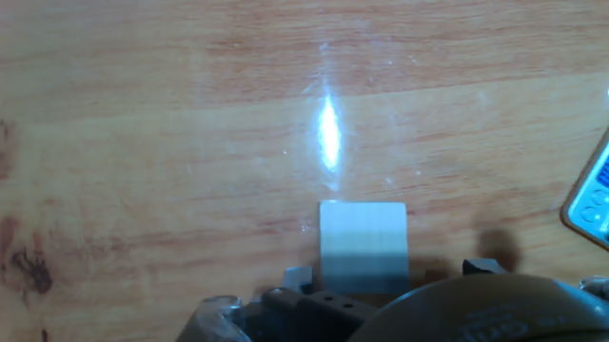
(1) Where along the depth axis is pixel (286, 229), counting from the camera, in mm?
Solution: Approximately 291 mm
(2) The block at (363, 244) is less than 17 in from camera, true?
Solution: Yes
